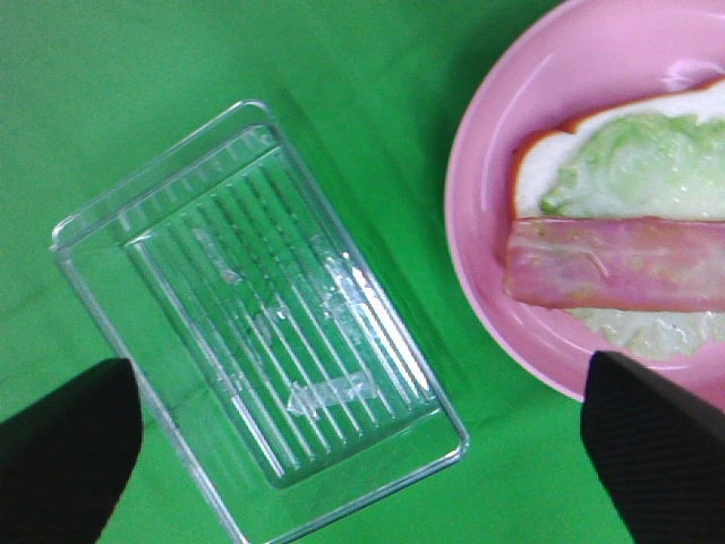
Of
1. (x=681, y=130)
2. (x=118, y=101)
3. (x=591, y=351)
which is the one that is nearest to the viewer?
(x=681, y=130)

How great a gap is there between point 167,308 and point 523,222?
0.206m

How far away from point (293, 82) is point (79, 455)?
0.240 meters

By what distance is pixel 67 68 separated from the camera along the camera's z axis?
0.316m

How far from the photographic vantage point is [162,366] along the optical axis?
0.334 m

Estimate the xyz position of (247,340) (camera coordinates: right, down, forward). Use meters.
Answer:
(-0.066, 0.054, 0.325)

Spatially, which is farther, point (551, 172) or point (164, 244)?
point (164, 244)

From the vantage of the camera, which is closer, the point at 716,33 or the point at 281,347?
the point at 716,33

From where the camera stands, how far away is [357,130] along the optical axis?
30.1 centimetres

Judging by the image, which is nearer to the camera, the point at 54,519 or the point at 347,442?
the point at 54,519

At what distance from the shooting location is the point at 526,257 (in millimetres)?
273

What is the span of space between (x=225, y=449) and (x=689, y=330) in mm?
260

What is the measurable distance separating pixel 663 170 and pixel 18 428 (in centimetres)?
26.7

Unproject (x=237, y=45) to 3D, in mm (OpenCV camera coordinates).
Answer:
(-66, -108, 302)

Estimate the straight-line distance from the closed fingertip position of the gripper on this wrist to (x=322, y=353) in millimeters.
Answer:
203

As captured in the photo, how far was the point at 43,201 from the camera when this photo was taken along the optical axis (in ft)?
1.079

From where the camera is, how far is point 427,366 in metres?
0.314

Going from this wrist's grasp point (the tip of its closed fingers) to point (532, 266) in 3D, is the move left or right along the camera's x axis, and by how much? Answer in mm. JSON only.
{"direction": "right", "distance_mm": 84}

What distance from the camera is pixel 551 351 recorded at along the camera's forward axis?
0.287 m

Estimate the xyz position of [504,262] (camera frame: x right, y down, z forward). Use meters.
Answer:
(0.072, 0.008, 0.281)

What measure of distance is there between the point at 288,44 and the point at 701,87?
0.202 metres

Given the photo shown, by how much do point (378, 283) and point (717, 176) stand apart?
17.0 cm

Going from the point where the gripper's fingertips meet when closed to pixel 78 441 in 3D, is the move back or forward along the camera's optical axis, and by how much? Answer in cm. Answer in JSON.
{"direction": "back", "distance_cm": 2.4}

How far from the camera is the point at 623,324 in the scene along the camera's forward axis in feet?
0.900

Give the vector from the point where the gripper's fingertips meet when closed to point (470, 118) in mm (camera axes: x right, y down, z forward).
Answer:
(51, -92, 140)

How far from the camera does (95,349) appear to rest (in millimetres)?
338

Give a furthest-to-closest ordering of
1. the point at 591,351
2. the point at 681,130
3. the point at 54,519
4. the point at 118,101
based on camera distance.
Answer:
the point at 118,101
the point at 591,351
the point at 681,130
the point at 54,519
